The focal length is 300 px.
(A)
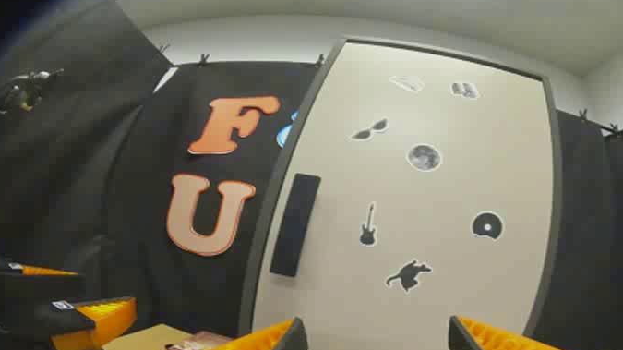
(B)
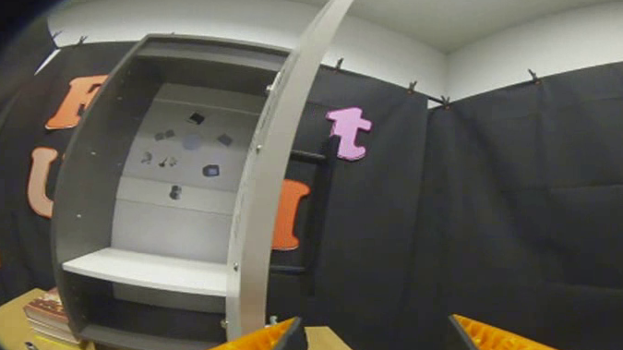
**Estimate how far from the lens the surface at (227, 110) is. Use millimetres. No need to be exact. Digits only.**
949

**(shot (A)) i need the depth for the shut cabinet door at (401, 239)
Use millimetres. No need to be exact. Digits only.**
332

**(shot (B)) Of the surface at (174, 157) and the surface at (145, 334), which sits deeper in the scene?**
surface at (174, 157)

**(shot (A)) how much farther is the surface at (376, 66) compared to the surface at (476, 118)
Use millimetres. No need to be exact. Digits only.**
60

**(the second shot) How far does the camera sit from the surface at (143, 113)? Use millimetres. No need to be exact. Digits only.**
823

